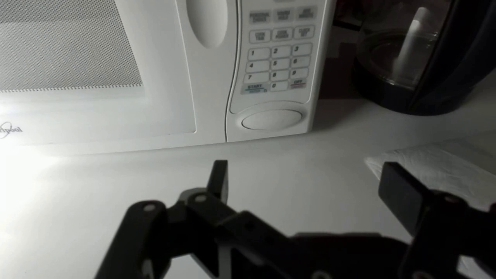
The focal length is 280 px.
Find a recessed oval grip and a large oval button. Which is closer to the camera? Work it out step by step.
Recessed oval grip: pixel (209, 23), depth ≈ 22.0 cm
Large oval button: pixel (271, 119), depth ≈ 30.0 cm
Compare the depths: 22.0 < 30.0
Closer: recessed oval grip
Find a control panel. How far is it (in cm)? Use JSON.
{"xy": [276, 58], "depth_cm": 25.0}
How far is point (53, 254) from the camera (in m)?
0.251
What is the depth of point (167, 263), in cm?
11.2
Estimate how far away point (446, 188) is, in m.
0.285
